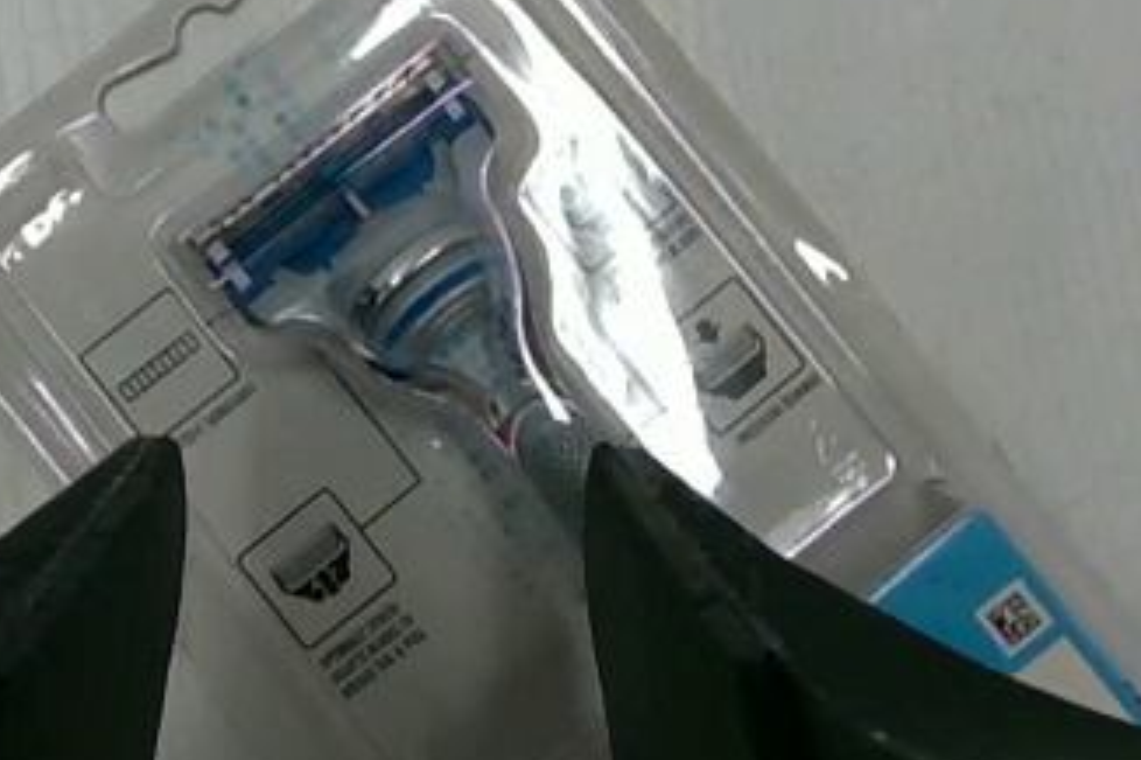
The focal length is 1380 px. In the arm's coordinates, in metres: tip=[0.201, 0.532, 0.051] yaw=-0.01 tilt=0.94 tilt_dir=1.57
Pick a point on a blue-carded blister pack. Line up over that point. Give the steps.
Blue-carded blister pack: at (411, 246)
Going straight down, the gripper lands at: (365, 433)
Offset right in the picture ≈ 0.006 m
Offset up in the picture ≈ 0.024 m
Picture right, in the arm's axes = (cos(yaw), sin(yaw)) = (cos(-0.01), sin(-0.01)) = (1.000, -0.010)
Picture up, in the arm's axes = (-sin(yaw), cos(yaw)) = (0.010, 1.000)
Move = offset right × picture right + offset up × picture up = 0.006 × (1.000, -0.010) + 0.024 × (0.010, 1.000) = (0.006, 0.024) m
Target = tip + move = (0.201, 0.532) + (0.006, 0.024) = (0.207, 0.556) m
Distance to move = √(0.006² + 0.024²) = 0.025 m
Lined up to begin with (within 0.02 m)? 0.025 ≥ 0.02, so no
